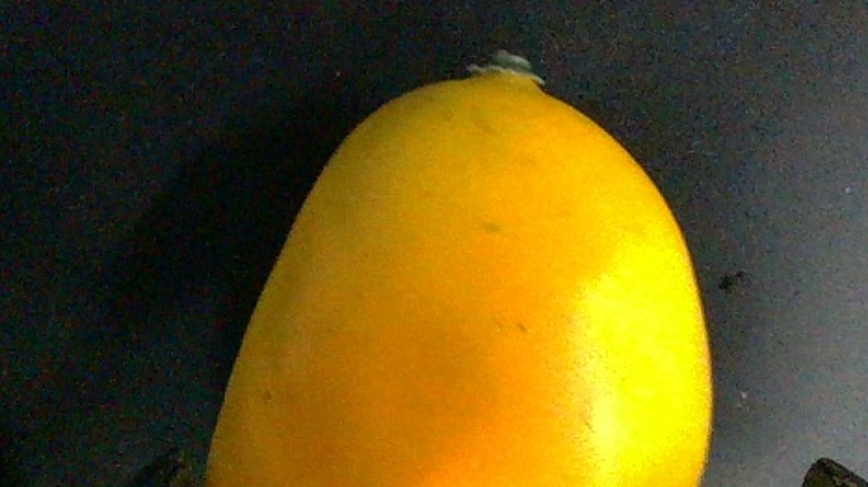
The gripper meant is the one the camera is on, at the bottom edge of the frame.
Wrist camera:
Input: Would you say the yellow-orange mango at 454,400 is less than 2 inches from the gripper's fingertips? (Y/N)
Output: Y
